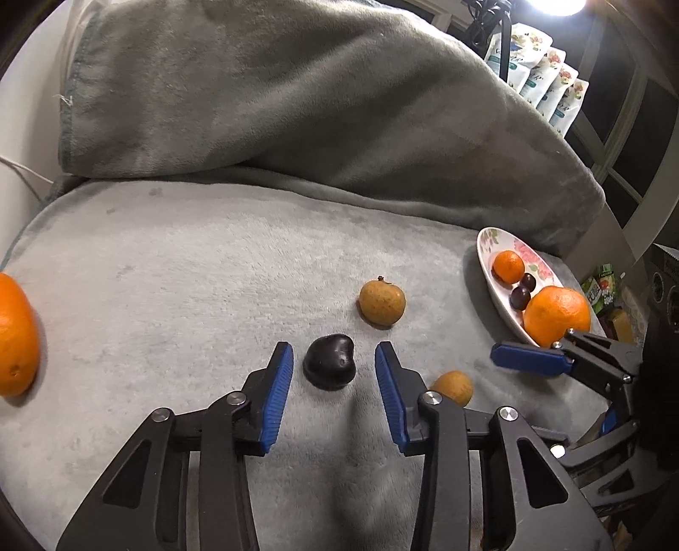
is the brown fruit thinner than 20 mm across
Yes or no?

no

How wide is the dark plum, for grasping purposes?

approximately 26 mm

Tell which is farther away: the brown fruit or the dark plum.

the brown fruit

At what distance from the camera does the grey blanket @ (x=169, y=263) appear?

approximately 143 mm

